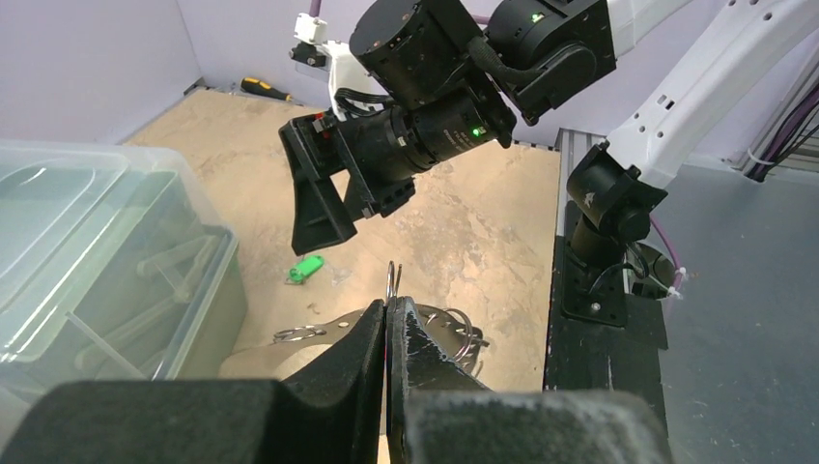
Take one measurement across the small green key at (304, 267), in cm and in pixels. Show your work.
Real size ≈ 4.5 cm
Opposite edges: (290, 280), (319, 256)
Size in the image = √((319 − 290)² + (280 − 256)²) = 38 px
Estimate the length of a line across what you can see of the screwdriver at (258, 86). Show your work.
Real size ≈ 10.4 cm
Opposite edges: (240, 82), (290, 95)
Size in the image = √((290 − 240)² + (95 − 82)²) = 52 px
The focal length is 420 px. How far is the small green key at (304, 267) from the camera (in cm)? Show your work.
Distance from the camera = focal length × real size ÷ size in the image = 420 × 4.5 ÷ 38 = 49.7 cm
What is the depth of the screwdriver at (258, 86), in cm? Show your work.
Distance from the camera = focal length × real size ÷ size in the image = 420 × 10.4 ÷ 52 = 84.0 cm
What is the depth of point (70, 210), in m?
0.265
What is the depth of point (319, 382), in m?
0.075
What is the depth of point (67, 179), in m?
0.284
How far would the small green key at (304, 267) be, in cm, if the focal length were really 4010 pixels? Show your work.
Distance from the camera = focal length × real size ÷ size in the image = 4010 × 4.5 ÷ 38 = 474.9 cm
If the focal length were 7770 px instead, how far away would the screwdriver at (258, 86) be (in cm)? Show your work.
Distance from the camera = focal length × real size ÷ size in the image = 7770 × 10.4 ÷ 52 = 1554.0 cm
